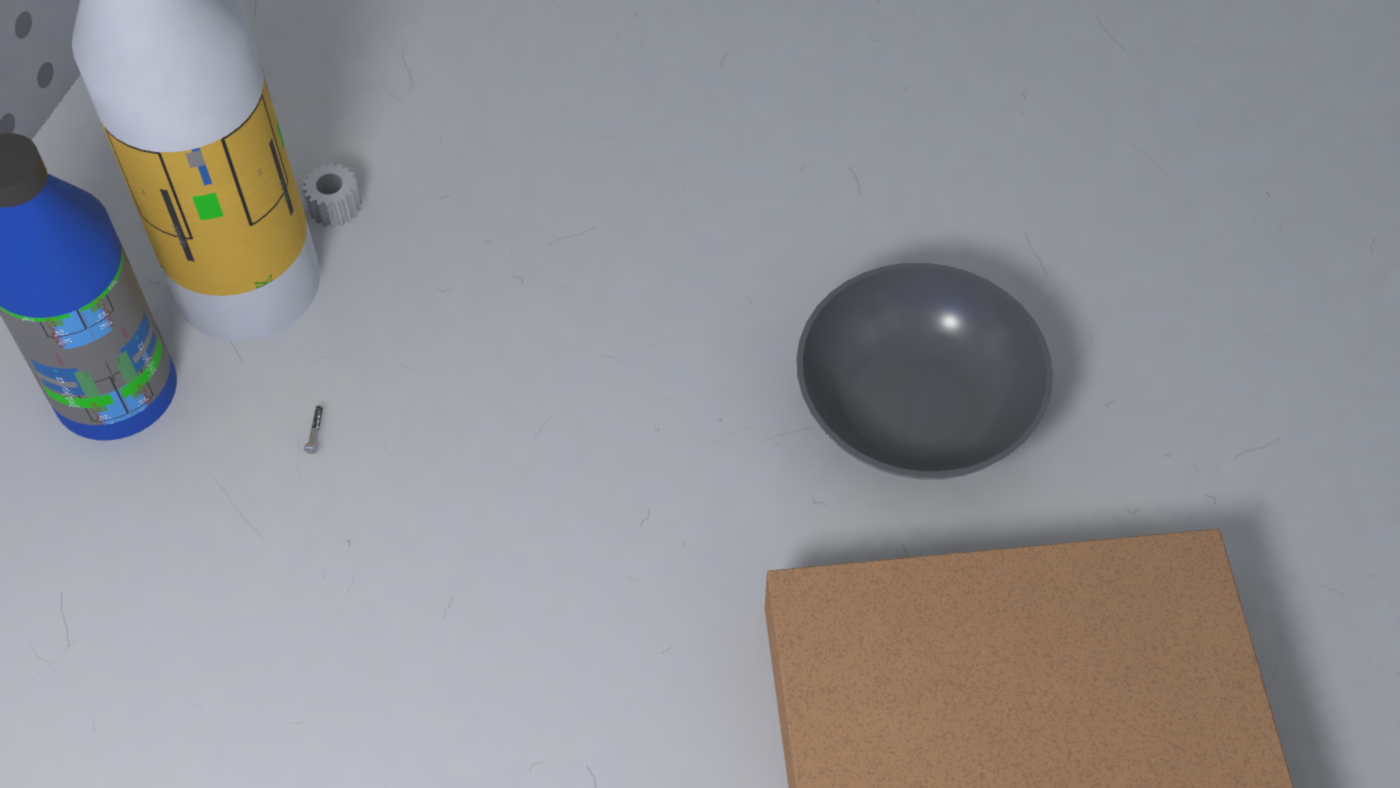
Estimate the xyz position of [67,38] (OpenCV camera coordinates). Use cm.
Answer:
(-46.0, -25.9, 136.0)

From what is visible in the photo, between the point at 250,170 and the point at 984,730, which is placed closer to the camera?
the point at 984,730

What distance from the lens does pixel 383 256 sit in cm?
98.5

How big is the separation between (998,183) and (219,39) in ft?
1.391

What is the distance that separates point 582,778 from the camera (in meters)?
0.831

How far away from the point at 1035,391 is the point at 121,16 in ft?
1.484

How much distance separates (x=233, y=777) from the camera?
83.1cm

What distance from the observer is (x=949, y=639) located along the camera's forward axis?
32.36 inches

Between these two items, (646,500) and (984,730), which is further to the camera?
(646,500)

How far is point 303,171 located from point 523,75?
0.135m

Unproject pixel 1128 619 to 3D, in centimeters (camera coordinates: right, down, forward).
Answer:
(19.0, 10.0, 82.7)

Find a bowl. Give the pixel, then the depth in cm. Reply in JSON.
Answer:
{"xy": [924, 370], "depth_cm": 94.1}

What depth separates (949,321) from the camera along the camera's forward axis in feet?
3.107

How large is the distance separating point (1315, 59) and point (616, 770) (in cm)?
57.2

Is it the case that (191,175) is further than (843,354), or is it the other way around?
(843,354)

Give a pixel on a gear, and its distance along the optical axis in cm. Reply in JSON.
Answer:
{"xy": [332, 195], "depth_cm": 98.2}

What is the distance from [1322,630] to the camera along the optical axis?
2.851ft

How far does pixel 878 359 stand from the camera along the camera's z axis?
94.5 cm

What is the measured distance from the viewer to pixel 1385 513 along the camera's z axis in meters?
0.902
